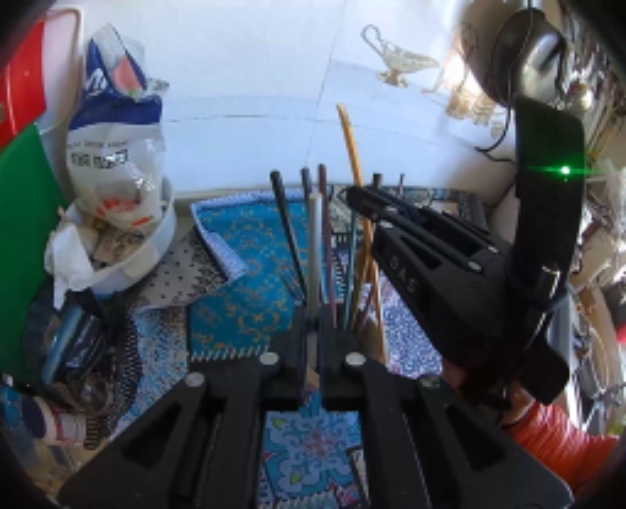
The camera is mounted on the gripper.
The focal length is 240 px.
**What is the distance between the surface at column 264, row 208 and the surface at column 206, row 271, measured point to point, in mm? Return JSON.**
{"value_mm": 143}

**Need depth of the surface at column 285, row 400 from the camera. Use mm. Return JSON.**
{"value_mm": 65}

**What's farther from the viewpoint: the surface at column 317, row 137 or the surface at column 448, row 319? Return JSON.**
{"value": "surface at column 317, row 137"}

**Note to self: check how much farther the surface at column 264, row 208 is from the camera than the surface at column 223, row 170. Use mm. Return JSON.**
{"value_mm": 57}

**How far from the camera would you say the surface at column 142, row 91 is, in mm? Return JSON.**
{"value_mm": 127}

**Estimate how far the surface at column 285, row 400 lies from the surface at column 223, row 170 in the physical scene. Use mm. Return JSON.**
{"value_mm": 343}

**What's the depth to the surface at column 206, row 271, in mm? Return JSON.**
{"value_mm": 316}

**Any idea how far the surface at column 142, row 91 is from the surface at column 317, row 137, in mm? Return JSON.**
{"value_mm": 252}

